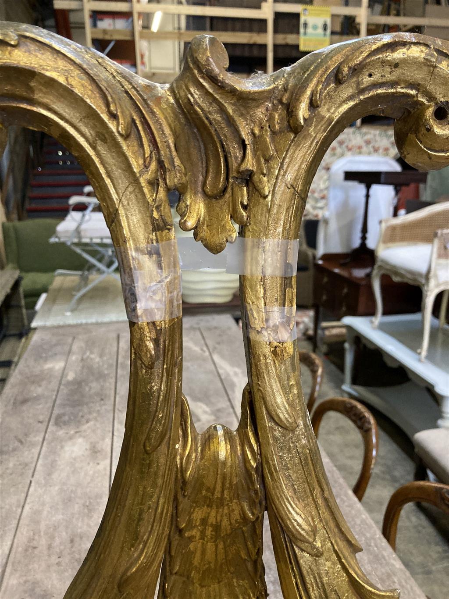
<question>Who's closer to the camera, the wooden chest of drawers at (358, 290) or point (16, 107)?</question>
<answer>That's point (16, 107).</answer>
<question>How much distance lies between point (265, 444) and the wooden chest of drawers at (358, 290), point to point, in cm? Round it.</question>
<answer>Close to 235 cm.</answer>
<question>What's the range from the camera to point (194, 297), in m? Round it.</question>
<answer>Its depth is about 3.50 m.</answer>
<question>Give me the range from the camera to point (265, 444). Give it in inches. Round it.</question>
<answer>Depth: 52 in.</answer>
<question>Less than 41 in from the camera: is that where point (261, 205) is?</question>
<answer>No.</answer>
